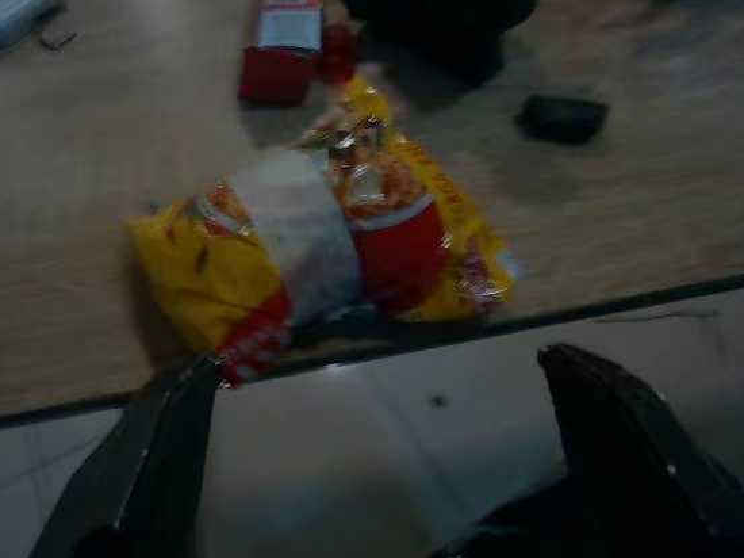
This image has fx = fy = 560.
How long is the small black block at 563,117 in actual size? Looks like 4.4 centimeters.
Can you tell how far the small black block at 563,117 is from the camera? I'd say 28.9 centimeters.
